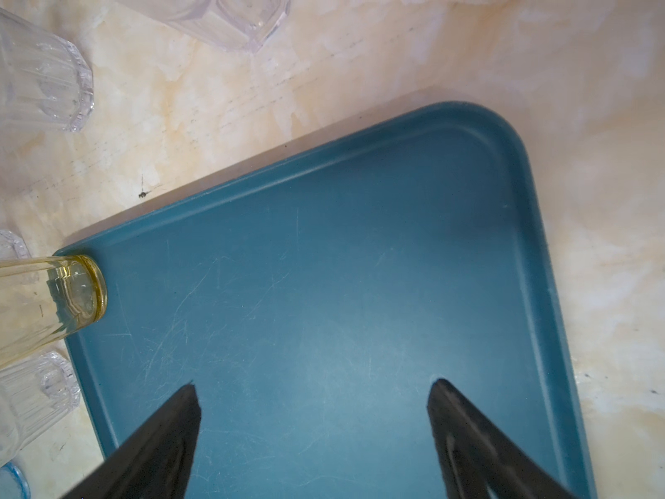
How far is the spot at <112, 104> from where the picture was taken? 20.8 cm
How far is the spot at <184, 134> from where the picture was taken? 19.2 cm
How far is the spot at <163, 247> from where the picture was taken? 21.1 cm
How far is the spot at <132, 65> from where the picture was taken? 19.6 cm
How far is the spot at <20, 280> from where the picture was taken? 18.7 cm
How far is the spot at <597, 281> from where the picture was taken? 13.9 cm
